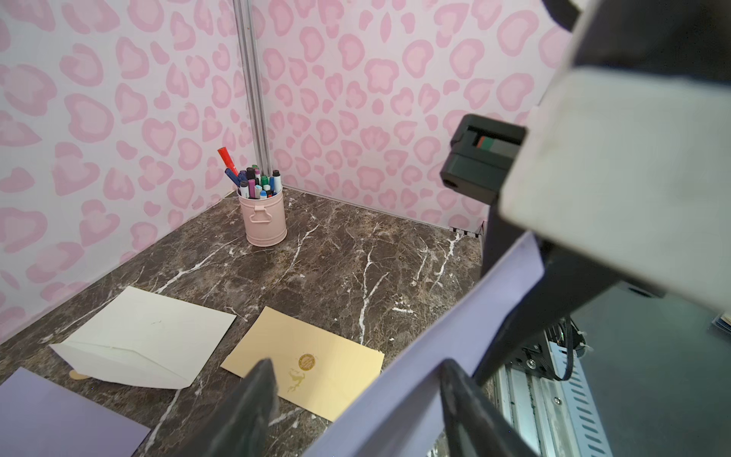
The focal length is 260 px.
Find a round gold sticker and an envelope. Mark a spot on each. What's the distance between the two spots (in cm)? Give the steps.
Round gold sticker: at (308, 359), depth ≈ 39.1 cm
Envelope: at (148, 341), depth ≈ 39.3 cm
Offset across the image ≈ 24.8 cm
Depth offset = 39.3 − 39.1 = 0.2 cm
Total distance = √(offset across the image² + depth offset²) = √(24.8² + 0.2²) = 24.8 cm
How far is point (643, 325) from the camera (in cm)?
49.2
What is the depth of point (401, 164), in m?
0.74
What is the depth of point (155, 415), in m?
0.32
